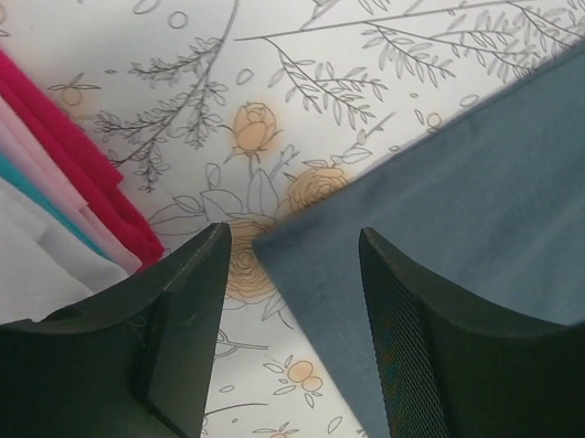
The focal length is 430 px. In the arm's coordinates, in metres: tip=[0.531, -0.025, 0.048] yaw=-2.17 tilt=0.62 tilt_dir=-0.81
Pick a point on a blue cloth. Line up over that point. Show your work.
Blue cloth: at (525, 202)
Where the gripper would land: (281, 204)
Offset right in the image ≈ 0.110 m
Offset up in the image ≈ -0.003 m
Image right, in the arm's axes = (cos(yaw), sin(yaw)) = (cos(-2.17), sin(-2.17)) = (-0.564, -0.826)
Image up, in the arm's axes = (-sin(yaw), cos(yaw)) = (0.826, -0.564)
Move = offset right · image right + offset up · image up = 0.110 · (-0.564, -0.826) + (-0.003) · (0.826, -0.564) = (-0.065, -0.089) m
Goal = tip + move = (0.531, -0.025) + (-0.065, -0.089) = (0.466, -0.114) m
Length of the move = √((-0.065)² + (-0.089)²) = 0.110 m
Lined up before the move (within 0.02 m)? 0.110 ≥ 0.02, so no
